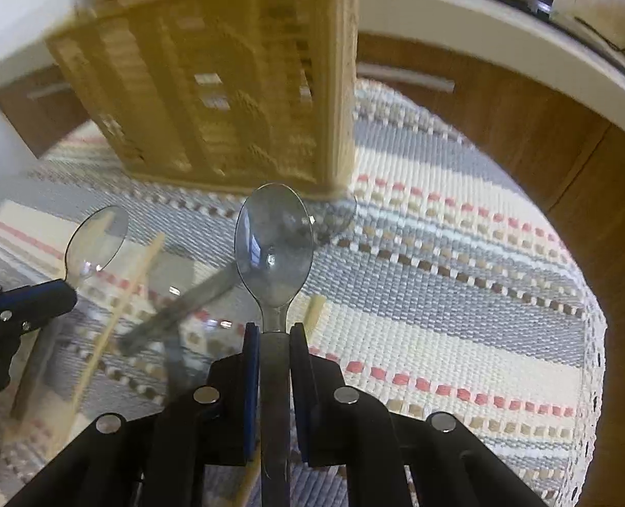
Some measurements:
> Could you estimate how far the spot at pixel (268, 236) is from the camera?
approximately 14.0 cm
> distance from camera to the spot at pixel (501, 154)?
approximately 33.7 cm
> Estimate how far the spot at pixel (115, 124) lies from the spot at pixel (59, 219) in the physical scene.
approximately 11.5 cm
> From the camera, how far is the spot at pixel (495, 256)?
approximately 18.9 cm
